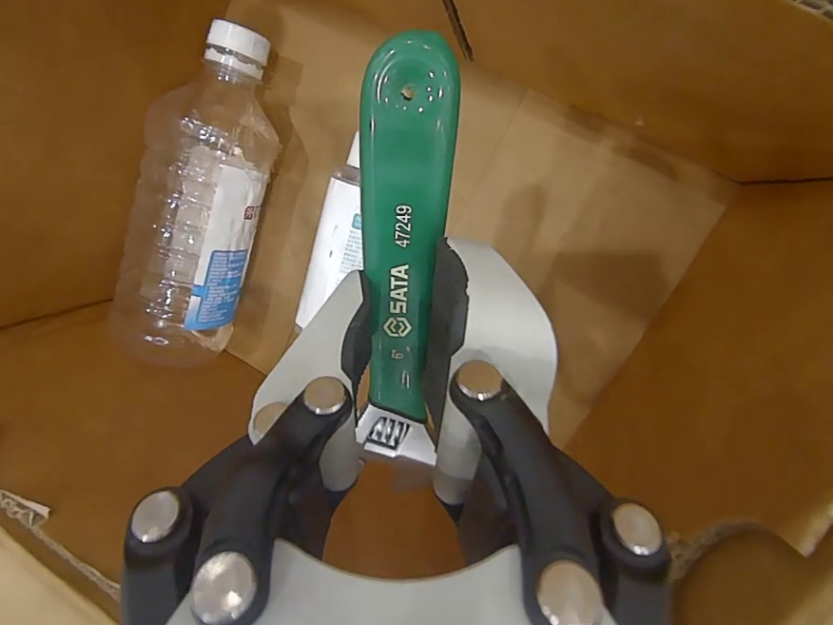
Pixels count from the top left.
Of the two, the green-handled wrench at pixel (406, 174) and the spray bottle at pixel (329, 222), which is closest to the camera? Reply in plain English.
In the comparison between the green-handled wrench at pixel (406, 174) and the spray bottle at pixel (329, 222), the closer to the camera is the green-handled wrench.
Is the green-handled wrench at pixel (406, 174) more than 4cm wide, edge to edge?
no
